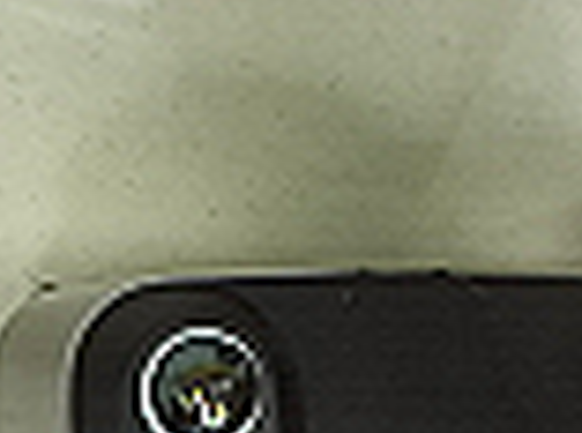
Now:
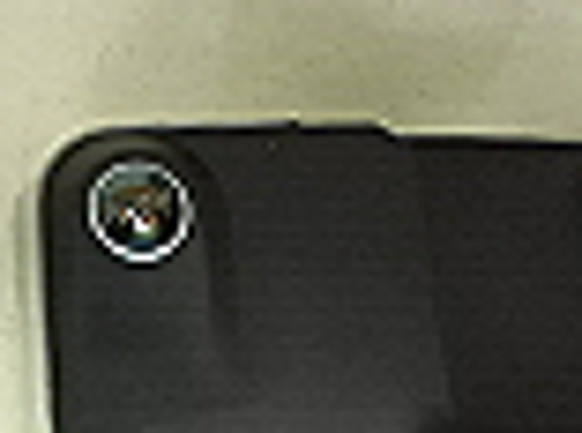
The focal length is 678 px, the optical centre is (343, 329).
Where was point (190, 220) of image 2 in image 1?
[265, 398]
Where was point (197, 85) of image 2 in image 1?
[185, 185]
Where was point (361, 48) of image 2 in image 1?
[356, 152]
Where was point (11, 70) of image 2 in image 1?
out of view
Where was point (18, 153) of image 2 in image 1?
out of view
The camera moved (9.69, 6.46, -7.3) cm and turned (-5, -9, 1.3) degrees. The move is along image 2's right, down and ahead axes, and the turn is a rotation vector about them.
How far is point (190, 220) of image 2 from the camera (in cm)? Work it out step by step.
In image 1: (265, 398)
Lens distortion: small
Without the rotation = (265, 398) rotated by (5, 9, -1.3) degrees = (373, 339)
Disparity in x = 373 - 190 = 183 px
Pixels from centre = 373 - 343 = 30 px
Depth = (focal length × move right - pixels from centre × move ahead) / disparity = (678 × 9.69 - 30 × (-7.3)) / 183 = (6569.82 - (-219)) / 183 = 6788.82 / 183 = 37.1 cm
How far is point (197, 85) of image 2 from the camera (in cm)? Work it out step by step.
In image 1: (185, 185)
Lens distortion: small
Without the rotation = (185, 185) rotated by (5, 9, -1.3) degrees = (288, 129)
Disparity in x = 288 - 197 = 91 px
Pixels from centre = 288 - 343 = -55 px
Depth = (focal length × move right - pixels from centre × move ahead) / disparity = (678 × 9.69 - (-55) × (-7.3)) / 91 = (6569.82 - 401.5) / 91 = 6168.32 / 91 = 67.8 cm
